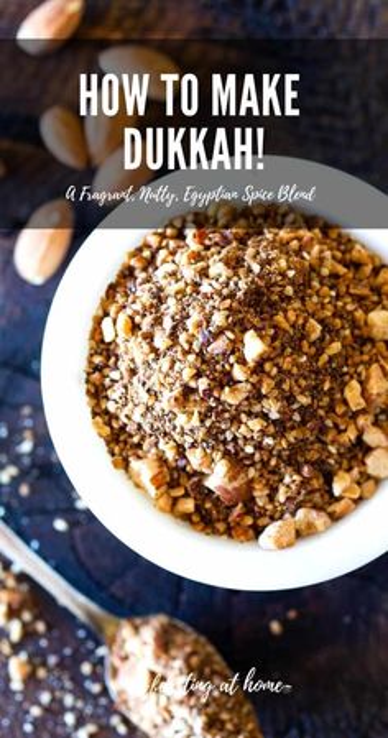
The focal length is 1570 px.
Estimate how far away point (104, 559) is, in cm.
42.0
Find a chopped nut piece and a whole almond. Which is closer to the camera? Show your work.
Chopped nut piece: pixel (229, 482), depth ≈ 35.8 cm
Whole almond: pixel (43, 242), depth ≈ 41.7 cm
Compare the depths: 35.8 < 41.7
Closer to the camera: chopped nut piece
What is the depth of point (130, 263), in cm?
37.2
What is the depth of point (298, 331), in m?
0.355
